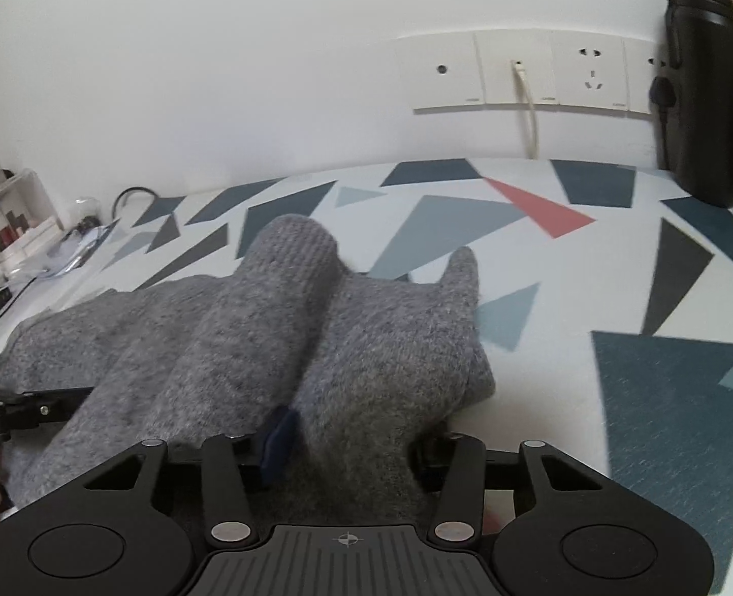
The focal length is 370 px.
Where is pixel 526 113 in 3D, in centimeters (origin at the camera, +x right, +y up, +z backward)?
(18.3, 21.2, -36.7)

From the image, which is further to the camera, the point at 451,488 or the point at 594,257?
the point at 594,257

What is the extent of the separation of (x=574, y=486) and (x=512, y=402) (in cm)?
9.9

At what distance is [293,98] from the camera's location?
43.9cm

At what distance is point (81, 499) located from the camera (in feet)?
0.16

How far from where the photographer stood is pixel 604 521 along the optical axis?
1.94 inches

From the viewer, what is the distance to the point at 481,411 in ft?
0.54

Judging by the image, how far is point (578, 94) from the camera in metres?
0.33

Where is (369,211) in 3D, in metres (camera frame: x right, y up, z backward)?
(0.003, 0.082, -0.352)

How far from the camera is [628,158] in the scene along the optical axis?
0.35m

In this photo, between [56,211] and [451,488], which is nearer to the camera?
[451,488]

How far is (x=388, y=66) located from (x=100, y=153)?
577mm

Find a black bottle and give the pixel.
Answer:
(707, 88)

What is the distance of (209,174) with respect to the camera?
548 mm

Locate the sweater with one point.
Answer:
(260,342)

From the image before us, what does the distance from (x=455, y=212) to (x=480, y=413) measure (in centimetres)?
20.1

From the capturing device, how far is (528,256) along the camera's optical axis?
24.7 cm

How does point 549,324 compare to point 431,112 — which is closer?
point 549,324

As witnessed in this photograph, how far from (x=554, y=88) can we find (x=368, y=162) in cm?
25.3
